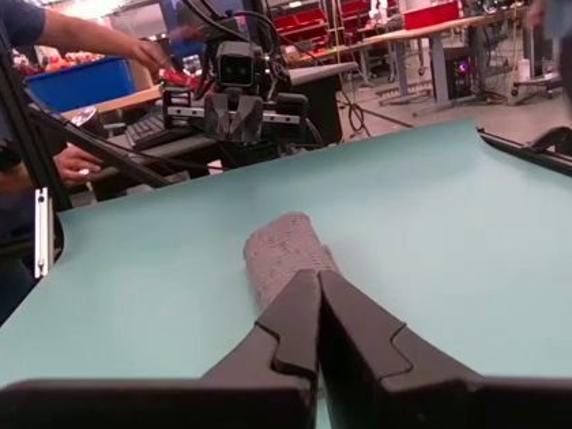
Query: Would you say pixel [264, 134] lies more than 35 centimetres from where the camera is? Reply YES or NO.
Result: YES
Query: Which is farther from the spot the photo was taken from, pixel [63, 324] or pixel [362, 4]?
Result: Pixel [362, 4]
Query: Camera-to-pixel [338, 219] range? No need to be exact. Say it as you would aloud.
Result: Sixty-two centimetres
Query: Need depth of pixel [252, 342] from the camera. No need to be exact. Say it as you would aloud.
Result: Seven centimetres
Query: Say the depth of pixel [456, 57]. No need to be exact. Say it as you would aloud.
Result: Four hundred thirty centimetres
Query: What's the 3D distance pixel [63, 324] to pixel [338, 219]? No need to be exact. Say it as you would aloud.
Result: Thirty-seven centimetres
